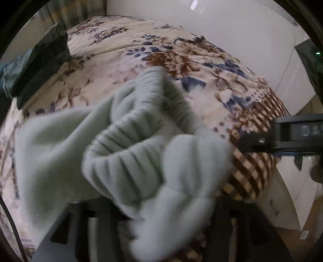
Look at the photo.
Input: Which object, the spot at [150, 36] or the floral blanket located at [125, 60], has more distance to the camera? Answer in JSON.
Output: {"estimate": "spot at [150, 36]"}
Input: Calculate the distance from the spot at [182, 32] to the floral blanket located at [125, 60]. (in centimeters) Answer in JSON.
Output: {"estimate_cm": 33.1}
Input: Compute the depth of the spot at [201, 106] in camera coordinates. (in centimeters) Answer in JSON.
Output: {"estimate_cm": 24.3}
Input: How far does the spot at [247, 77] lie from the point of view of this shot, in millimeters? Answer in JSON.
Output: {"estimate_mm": 287}
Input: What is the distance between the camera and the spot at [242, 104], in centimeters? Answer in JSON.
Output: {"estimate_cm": 24.5}
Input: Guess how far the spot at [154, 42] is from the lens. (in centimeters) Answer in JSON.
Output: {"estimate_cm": 36.1}
